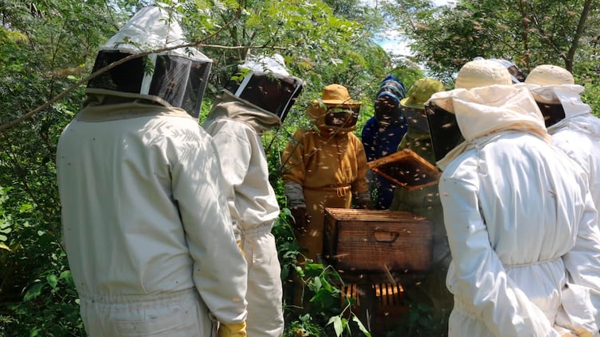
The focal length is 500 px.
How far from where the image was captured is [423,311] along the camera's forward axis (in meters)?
3.82

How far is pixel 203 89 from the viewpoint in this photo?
2398mm

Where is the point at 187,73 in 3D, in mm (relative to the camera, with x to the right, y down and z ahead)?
(-490, -415, 2199)

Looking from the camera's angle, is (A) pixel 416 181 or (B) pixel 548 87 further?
(A) pixel 416 181

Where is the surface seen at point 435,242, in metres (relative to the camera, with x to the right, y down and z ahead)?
(1.03, 0.56, 3.82)

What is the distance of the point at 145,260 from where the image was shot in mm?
1884

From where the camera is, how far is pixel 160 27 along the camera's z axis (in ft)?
7.12

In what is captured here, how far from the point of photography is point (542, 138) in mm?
2171

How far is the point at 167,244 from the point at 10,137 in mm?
1916

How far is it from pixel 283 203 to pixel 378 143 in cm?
133

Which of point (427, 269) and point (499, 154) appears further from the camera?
point (427, 269)

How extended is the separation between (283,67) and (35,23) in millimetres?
1646

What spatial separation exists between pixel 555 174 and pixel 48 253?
3.31 m

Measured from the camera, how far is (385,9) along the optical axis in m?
7.71

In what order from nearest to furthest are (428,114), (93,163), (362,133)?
(93,163), (428,114), (362,133)

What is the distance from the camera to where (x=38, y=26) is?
329cm

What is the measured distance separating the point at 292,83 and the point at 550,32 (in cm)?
427

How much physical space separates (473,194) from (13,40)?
3.10 metres

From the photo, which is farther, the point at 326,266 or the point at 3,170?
the point at 326,266

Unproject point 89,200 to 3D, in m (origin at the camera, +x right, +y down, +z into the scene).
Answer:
(-0.81, 0.12, 1.94)

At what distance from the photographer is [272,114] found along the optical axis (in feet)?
10.3

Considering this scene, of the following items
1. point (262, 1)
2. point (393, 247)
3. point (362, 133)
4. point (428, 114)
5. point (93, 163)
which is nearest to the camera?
point (93, 163)

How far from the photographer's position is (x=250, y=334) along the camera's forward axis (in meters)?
3.02
